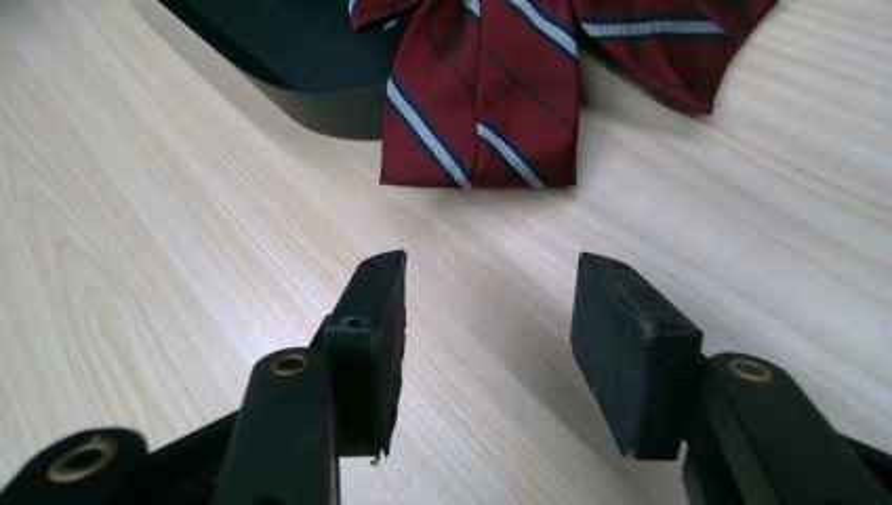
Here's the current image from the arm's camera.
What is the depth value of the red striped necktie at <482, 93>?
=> 14.3 cm.
